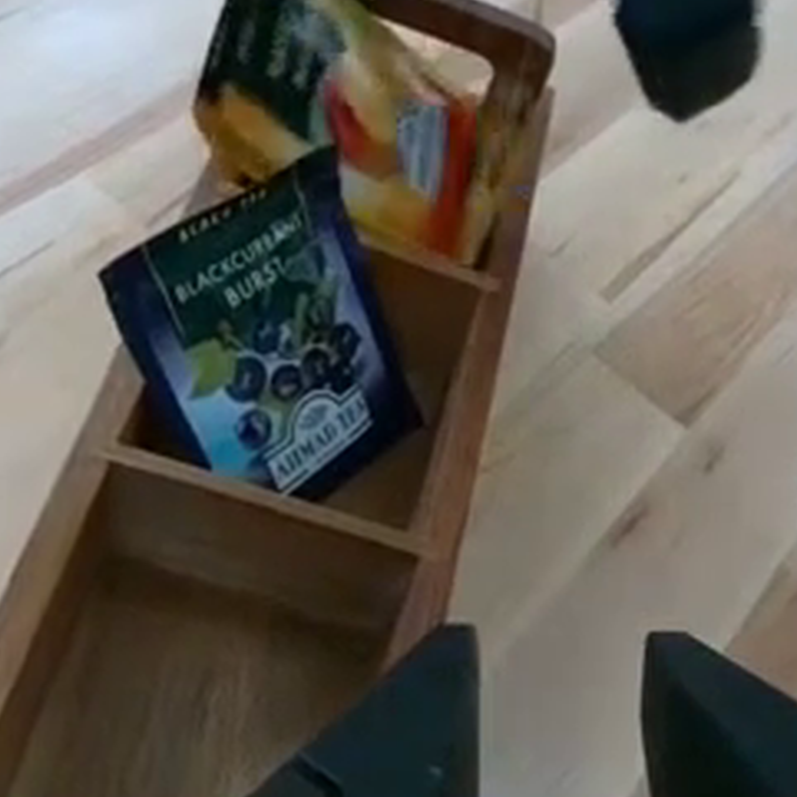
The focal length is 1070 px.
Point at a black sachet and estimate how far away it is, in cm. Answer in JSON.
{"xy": [262, 332], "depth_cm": 23.3}
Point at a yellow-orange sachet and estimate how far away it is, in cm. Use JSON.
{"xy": [352, 120], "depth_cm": 26.0}
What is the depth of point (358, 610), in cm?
24.2
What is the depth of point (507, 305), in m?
0.262
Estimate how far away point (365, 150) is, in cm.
26.2
